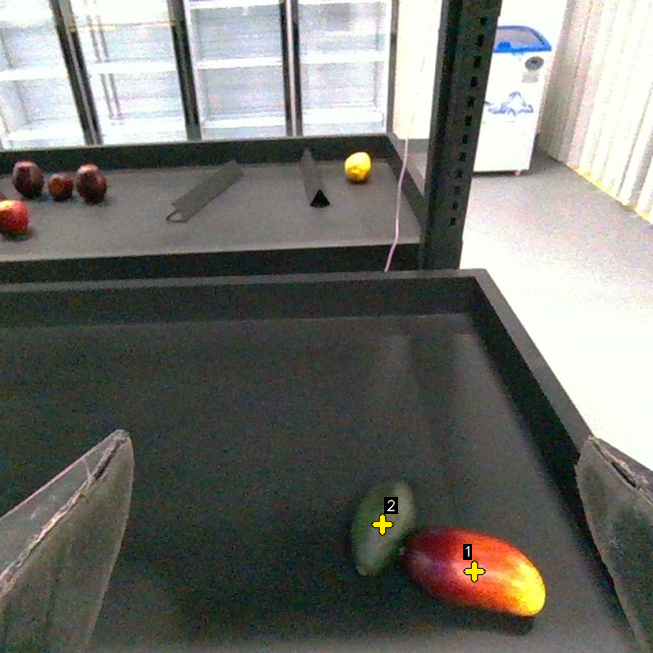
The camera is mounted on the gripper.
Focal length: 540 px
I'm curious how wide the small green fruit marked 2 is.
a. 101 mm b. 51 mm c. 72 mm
b. 51 mm
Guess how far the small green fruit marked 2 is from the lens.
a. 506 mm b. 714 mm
a. 506 mm
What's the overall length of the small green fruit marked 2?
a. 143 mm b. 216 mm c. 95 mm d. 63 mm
c. 95 mm
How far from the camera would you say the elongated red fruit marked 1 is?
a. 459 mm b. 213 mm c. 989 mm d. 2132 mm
a. 459 mm
